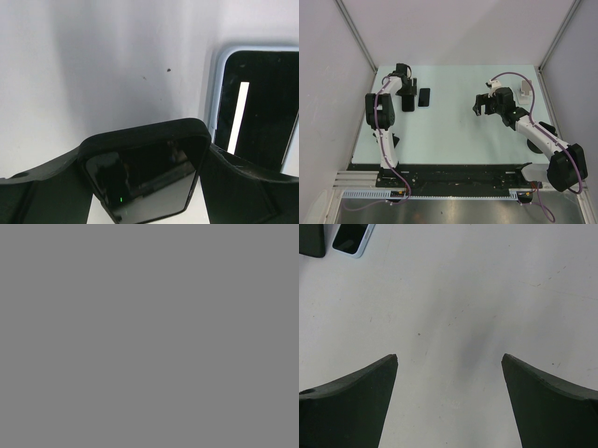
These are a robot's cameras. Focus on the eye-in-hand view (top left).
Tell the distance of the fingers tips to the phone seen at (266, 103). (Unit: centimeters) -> 10.1
